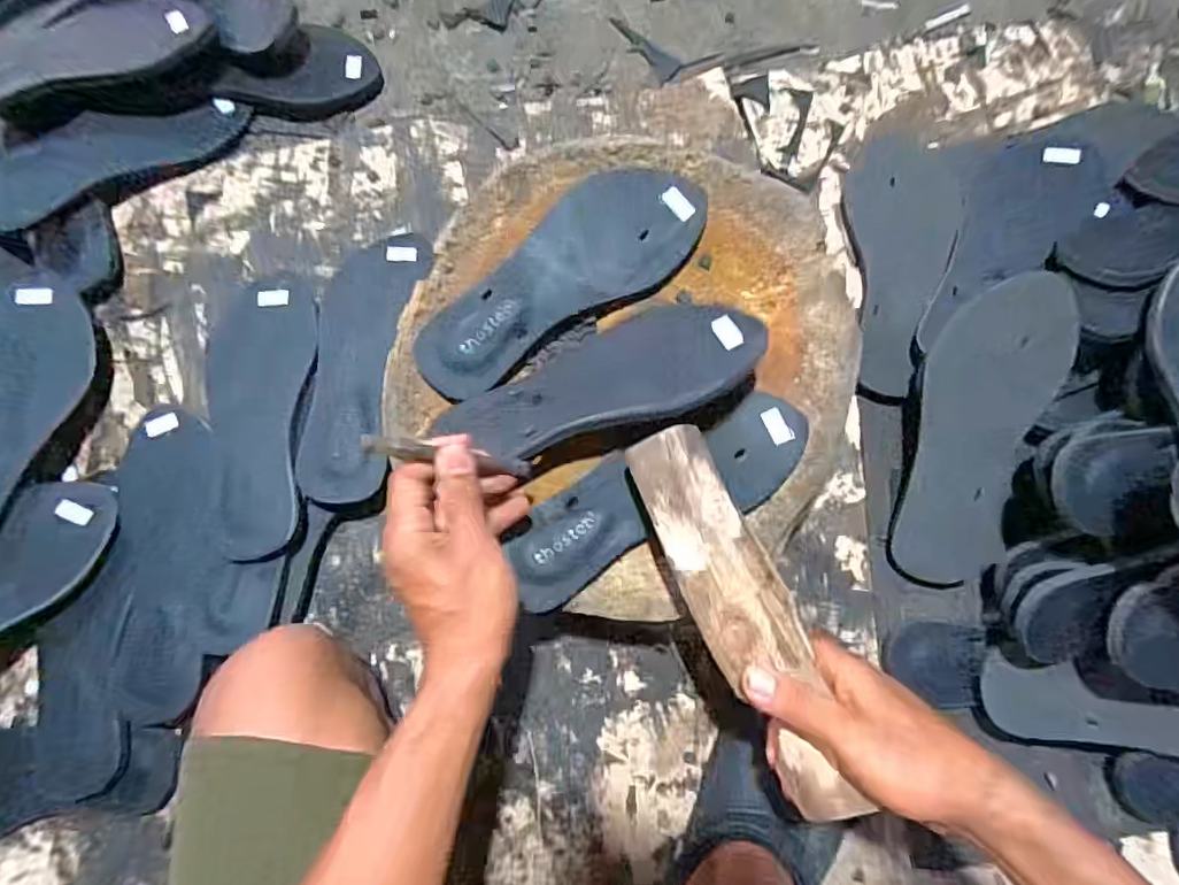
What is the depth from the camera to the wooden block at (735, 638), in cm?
39.1
